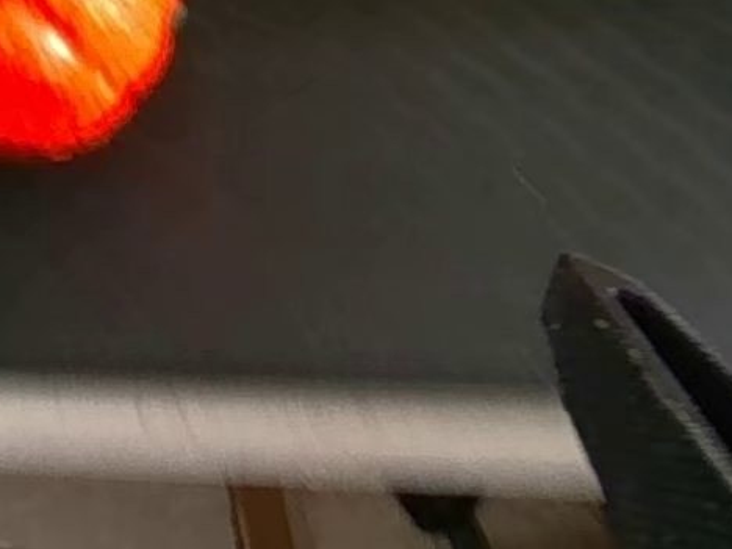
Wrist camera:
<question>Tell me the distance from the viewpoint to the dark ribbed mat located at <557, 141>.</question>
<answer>I'd estimate 0.304 m.</answer>
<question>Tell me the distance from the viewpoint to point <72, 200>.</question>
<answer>I'd estimate 0.283 m.</answer>
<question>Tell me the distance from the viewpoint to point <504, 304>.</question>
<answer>I'd estimate 0.283 m.</answer>
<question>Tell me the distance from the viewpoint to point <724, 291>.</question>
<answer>I'd estimate 0.279 m.</answer>
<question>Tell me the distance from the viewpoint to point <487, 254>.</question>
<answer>I'd estimate 0.288 m.</answer>
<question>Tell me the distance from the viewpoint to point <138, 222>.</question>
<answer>I'd estimate 0.284 m.</answer>
